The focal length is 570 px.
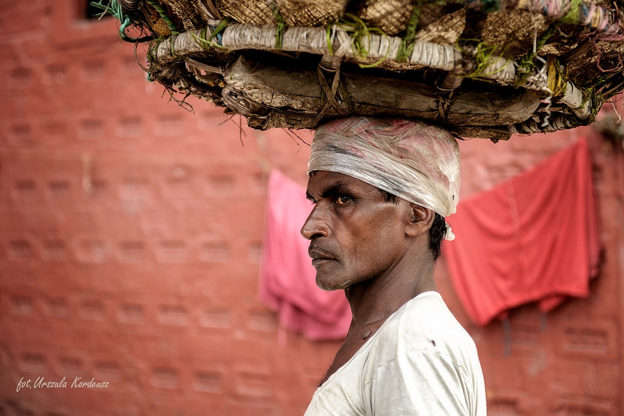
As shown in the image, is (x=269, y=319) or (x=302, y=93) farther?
(x=269, y=319)

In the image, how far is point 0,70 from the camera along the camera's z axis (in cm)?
632

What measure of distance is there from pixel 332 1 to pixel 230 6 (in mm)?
277

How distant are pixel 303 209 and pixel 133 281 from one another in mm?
2050

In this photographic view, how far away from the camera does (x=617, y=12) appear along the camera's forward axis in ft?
4.48

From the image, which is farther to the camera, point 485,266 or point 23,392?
point 23,392

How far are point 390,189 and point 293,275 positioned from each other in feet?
10.5

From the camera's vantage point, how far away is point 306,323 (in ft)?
16.2

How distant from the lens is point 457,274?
14.6 feet

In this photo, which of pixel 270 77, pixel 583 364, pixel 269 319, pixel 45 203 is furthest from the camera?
pixel 45 203

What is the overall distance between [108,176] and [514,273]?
4021mm

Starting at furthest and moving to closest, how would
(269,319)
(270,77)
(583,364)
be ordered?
(269,319)
(583,364)
(270,77)

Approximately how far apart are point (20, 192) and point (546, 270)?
539 cm

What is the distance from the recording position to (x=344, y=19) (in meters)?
1.30

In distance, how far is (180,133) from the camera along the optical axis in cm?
546

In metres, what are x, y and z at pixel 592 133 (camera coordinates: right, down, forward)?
(2.05, -0.54, 4.14)

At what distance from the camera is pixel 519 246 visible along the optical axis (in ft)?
13.9

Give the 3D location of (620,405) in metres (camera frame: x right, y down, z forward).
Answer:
(2.17, 1.39, 4.01)

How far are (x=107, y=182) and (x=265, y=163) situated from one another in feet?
6.02

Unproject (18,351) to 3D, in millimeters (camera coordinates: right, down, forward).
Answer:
(-3240, 1578, 6266)

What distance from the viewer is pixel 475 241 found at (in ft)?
14.4

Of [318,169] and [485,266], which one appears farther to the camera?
[485,266]

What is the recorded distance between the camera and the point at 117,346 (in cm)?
578
